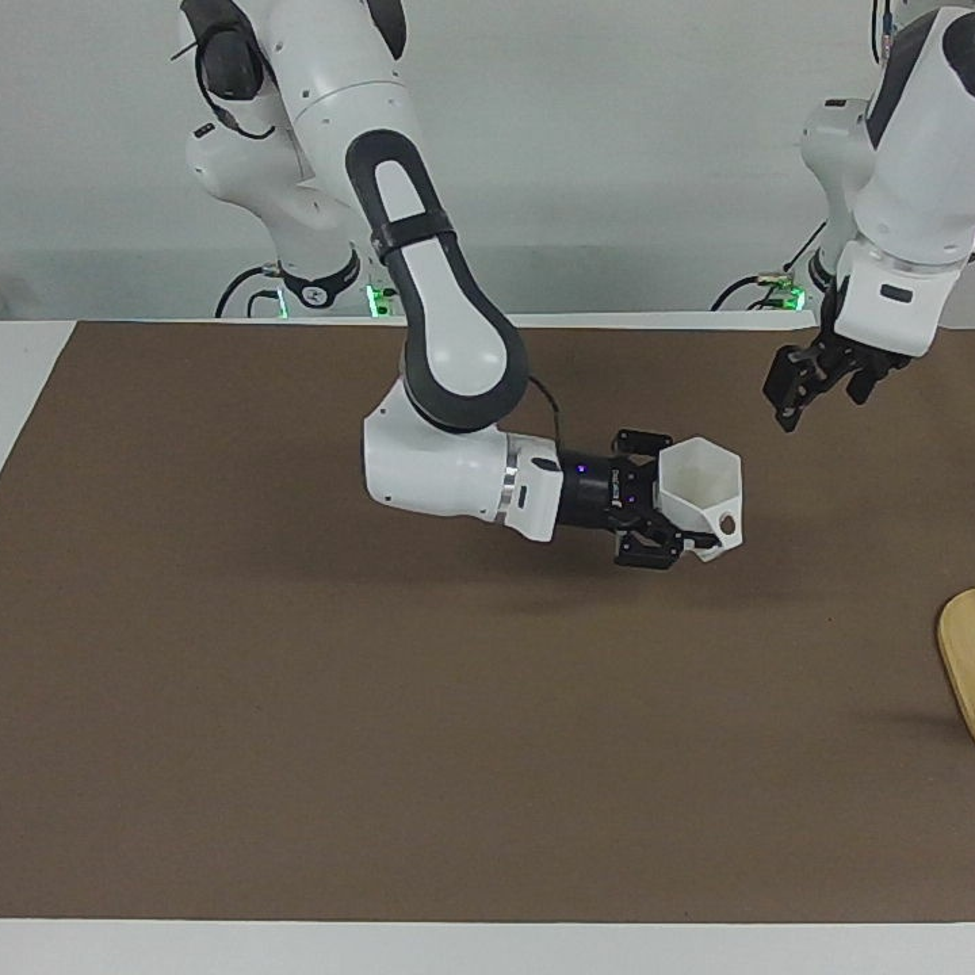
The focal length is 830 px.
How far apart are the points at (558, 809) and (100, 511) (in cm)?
67.6
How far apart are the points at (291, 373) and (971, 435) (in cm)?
94.4
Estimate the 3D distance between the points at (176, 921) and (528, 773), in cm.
35.0
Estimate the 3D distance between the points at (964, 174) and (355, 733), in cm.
75.1
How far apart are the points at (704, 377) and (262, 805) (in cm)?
77.5
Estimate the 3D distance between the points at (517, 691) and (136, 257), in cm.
150.8
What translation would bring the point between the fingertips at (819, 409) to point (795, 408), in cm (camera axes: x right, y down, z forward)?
-3.7, 0.4, -5.6
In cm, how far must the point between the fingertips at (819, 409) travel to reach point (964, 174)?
28.7
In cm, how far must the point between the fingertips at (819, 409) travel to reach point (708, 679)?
33.5
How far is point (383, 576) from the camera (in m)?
0.992
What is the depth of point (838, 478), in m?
1.087
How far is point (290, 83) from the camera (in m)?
0.725
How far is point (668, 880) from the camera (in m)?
0.801
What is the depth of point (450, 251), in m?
0.676
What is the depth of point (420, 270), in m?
0.670
